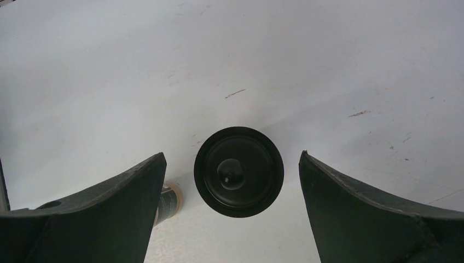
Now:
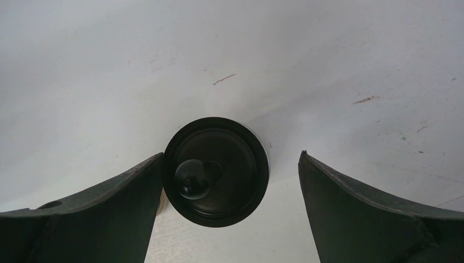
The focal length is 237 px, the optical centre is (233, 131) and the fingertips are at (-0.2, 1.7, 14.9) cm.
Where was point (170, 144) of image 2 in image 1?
[201, 149]
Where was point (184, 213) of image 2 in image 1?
[212, 206]
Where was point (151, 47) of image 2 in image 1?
[168, 63]
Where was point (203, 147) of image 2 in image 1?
[230, 151]
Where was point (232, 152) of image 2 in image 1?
[254, 155]
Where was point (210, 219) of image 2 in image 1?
[235, 211]
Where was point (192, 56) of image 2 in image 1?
[207, 72]
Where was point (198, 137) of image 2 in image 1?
[226, 143]
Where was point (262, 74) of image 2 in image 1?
[269, 90]
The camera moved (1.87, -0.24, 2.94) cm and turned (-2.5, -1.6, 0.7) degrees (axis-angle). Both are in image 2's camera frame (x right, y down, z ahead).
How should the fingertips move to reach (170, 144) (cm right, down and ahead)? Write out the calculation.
In image 1: (201, 149)
Lens distortion: small
With the camera's turn undone = (201, 149) rotated by (2.5, 1.6, -0.7) degrees = (208, 139)
Parallax in x = 208 - 170 = 38 px
Pixels from centre = 208 - 233 = -25 px
Depth = (focal length * move right - pixels from centre * move ahead) / parallax = (237 * 1.87 - (-25) * 2.94) / 38 = (443.19 - (-73.5)) / 38 = 516.69 / 38 = 13.6 cm
Right of the camera = (x - centre x) * depth / focal length = (170 - 233) * 13.6 / 237 = -3.6 cm
Down from the camera = (y - centre y) * depth / focal length = (144 - 131) * 13.6 / 237 = 0.7 cm
Offset = (right, down, depth) - fingertips = (-3.6, 0.7, 13.6) - (-0.2, 1.7, 14.9) = (-3.4, -1.0, -1.3) cm
Is that point where the fingertips would close? maybe
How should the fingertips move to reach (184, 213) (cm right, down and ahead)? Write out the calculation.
In image 1: (212, 206)
Lens distortion: small
With the camera's turn undone = (212, 206) rotated by (2.5, 1.6, -0.7) degrees = (220, 195)
Parallax in x = 220 - 184 = 36 px
Pixels from centre = 220 - 233 = -13 px
Depth = (focal length * move right - pixels from centre * move ahead) / parallax = (237 * 1.87 - (-13) * 2.94) / 36 = (443.19 - (-38.22)) / 36 = 481.41 / 36 = 13.4 cm
Right of the camera = (x - centre x) * depth / focal length = (184 - 233) * 13.4 / 237 = -2.8 cm
Down from the camera = (y - centre y) * depth / focal length = (213 - 131) * 13.4 / 237 = 4.6 cm
Offset = (right, down, depth) - fingertips = (-2.8, 4.6, 13.4) - (-0.2, 1.7, 14.9) = (-2.6, 2.9, -1.5) cm
Is that point where the fingertips would close? maybe
